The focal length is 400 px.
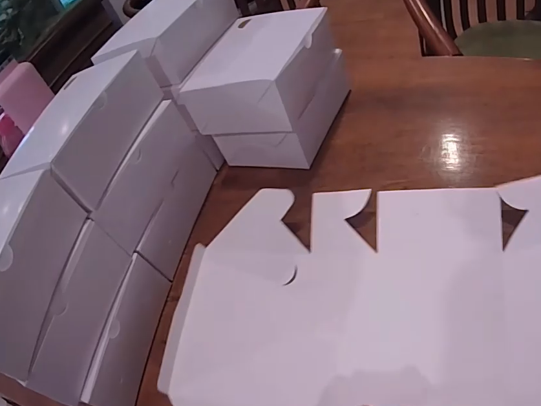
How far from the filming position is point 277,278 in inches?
15.63

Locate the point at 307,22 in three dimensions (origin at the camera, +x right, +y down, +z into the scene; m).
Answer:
(0.029, -0.213, 0.439)

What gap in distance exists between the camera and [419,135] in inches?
17.94

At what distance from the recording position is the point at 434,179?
0.40 meters

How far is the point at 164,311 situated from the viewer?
44.1 cm

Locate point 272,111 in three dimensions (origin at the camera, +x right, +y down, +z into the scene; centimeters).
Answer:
(-0.2, -9.6, 41.3)

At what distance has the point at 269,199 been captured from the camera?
42.2cm

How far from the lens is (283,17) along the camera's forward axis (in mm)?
464

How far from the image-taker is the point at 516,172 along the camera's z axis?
365mm

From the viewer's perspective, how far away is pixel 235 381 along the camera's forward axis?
343 mm

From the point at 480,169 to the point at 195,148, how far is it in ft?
1.09

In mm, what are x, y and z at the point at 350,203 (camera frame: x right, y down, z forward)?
(81, 0, 403)

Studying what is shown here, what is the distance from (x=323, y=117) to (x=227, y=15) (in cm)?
20.6

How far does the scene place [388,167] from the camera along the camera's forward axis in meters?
0.44
